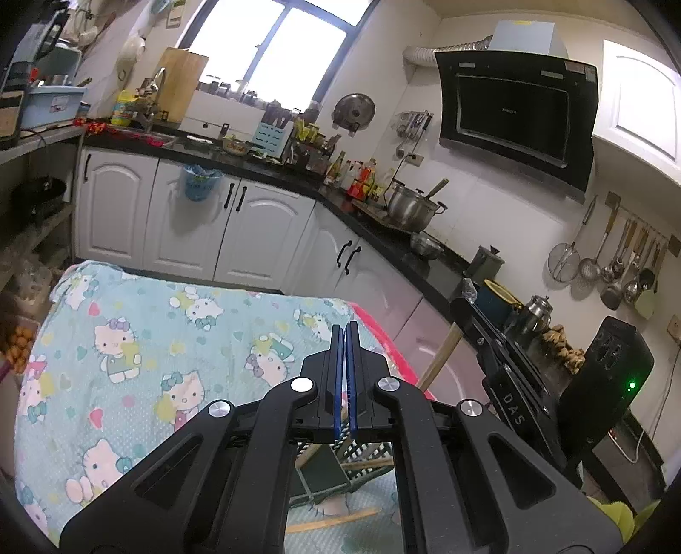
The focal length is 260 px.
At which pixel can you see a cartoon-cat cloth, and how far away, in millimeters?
(128, 341), 315 millimeters

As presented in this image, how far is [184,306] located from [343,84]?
180.2cm

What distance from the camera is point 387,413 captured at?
0.070 meters

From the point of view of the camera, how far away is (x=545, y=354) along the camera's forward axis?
0.621 meters

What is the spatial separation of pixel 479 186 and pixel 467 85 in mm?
548

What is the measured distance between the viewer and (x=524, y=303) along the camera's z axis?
0.926 metres

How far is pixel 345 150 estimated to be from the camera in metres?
1.747

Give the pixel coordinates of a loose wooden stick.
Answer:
(332, 522)

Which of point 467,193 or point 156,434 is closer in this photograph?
point 156,434

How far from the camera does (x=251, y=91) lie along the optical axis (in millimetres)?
1348

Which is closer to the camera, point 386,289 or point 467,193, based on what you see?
point 386,289

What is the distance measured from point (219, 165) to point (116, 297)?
84.0cm

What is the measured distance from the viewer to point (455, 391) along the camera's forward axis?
23.31 inches

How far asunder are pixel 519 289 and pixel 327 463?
108.3 centimetres

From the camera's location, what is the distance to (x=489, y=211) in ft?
3.673

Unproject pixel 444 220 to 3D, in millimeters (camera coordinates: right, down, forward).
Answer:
(570, -278, 1340)

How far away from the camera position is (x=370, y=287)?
93.3 centimetres

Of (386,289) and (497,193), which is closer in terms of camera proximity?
(386,289)

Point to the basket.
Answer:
(362, 465)

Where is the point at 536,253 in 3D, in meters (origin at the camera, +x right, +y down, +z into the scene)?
(0.849, -0.080, 0.904)
